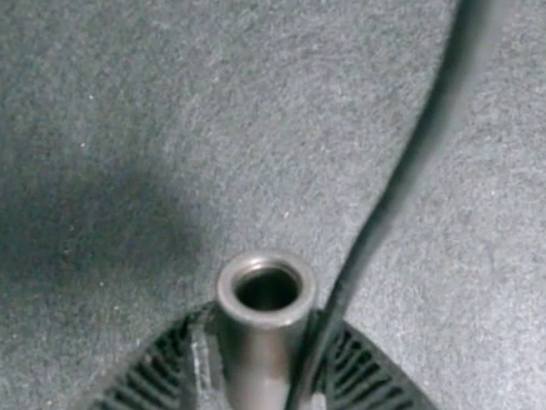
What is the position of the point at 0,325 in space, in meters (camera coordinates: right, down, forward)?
(-0.079, 0.035, 0.168)

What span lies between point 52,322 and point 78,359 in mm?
13

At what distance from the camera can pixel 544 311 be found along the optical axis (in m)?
0.17

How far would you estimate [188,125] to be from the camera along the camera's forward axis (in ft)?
0.55

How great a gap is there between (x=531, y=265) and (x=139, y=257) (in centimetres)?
11.7

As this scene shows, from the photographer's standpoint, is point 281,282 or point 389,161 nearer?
point 281,282

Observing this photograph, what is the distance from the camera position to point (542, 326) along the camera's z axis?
16.8 cm

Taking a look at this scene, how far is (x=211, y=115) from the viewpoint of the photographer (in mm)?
168

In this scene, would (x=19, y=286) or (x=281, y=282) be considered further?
(x=19, y=286)

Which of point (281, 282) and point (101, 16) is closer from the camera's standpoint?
point (281, 282)

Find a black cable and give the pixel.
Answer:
[432,115]

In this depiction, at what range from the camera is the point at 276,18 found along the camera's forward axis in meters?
0.17

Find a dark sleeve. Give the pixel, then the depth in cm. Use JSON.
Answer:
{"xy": [262, 328], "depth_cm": 10.3}

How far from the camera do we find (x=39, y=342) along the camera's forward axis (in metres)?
0.17

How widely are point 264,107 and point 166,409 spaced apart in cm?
9.7

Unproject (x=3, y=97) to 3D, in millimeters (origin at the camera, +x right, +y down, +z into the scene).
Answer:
(-77, -30, 168)

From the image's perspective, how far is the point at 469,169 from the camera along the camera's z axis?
6.57 inches

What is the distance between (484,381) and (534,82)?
0.09 meters

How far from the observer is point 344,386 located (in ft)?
0.33
